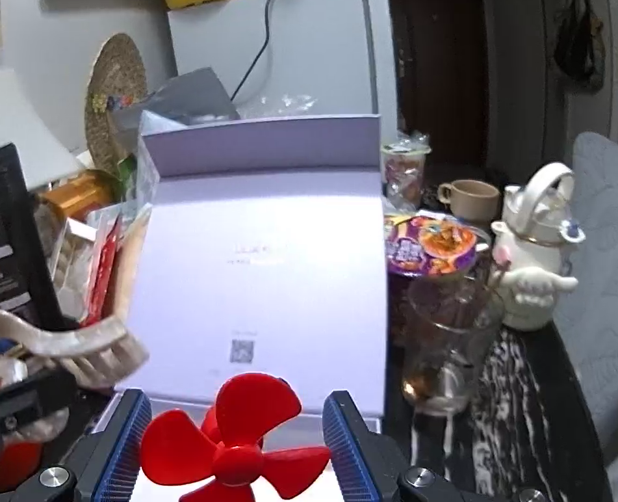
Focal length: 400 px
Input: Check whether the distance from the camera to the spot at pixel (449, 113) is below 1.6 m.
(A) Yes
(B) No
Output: B
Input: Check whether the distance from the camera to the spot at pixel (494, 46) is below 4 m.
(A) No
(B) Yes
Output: B
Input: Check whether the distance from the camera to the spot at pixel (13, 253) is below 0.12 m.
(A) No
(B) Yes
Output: A
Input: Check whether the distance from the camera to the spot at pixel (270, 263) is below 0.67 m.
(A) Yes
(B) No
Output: A
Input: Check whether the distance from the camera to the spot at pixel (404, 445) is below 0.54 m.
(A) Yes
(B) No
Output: A
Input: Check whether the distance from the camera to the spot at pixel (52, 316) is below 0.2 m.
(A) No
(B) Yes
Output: A
